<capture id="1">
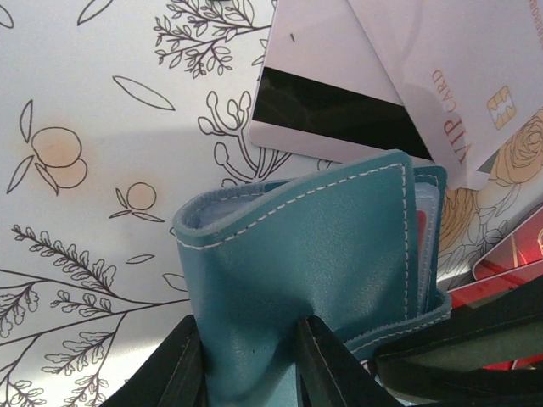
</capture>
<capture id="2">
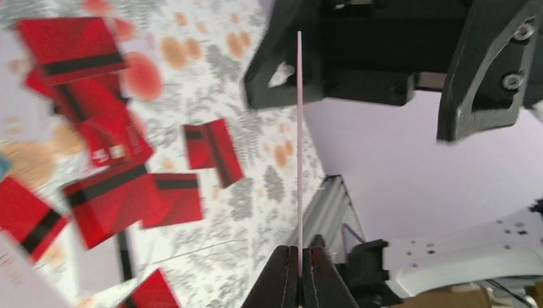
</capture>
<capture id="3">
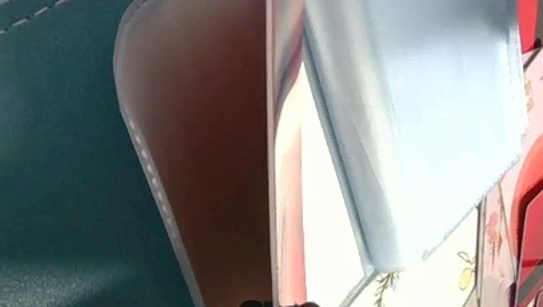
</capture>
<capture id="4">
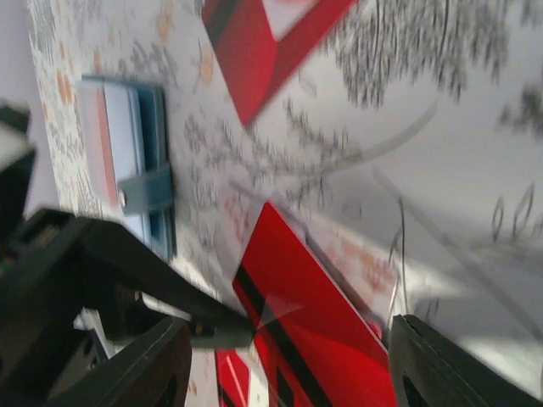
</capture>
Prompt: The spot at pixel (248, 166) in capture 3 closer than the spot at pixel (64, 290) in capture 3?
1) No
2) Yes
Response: 1)

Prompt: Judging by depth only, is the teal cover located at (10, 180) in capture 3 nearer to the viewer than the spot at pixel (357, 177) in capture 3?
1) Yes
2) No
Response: 1)

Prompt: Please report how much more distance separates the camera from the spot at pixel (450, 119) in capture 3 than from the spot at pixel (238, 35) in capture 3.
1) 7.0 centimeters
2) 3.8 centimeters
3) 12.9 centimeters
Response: 2)

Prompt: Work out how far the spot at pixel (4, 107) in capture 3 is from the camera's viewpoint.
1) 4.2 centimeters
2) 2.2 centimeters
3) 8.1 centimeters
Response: 3)

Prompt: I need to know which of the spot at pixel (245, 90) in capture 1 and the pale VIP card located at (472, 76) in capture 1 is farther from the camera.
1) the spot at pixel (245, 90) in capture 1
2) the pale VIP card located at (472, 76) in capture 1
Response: 2)

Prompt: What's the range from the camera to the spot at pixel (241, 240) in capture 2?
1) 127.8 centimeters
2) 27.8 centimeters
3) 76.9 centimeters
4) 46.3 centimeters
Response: 4)

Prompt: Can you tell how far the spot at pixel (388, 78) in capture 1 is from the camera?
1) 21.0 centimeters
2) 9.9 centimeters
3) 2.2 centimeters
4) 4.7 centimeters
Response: 2)

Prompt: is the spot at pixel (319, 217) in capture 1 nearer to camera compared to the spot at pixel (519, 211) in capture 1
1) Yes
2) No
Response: 1)

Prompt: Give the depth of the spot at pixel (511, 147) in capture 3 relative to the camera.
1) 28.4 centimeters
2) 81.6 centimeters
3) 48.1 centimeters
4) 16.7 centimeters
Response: 4)

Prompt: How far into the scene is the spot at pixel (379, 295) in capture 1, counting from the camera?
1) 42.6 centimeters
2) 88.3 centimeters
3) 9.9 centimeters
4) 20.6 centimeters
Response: 3)

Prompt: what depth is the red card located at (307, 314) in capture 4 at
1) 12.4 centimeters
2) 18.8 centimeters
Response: 1)

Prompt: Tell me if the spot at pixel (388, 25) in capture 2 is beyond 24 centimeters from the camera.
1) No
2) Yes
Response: 1)

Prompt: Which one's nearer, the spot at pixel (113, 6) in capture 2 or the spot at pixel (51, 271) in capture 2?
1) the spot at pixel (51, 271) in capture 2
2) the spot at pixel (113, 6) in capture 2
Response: 1)

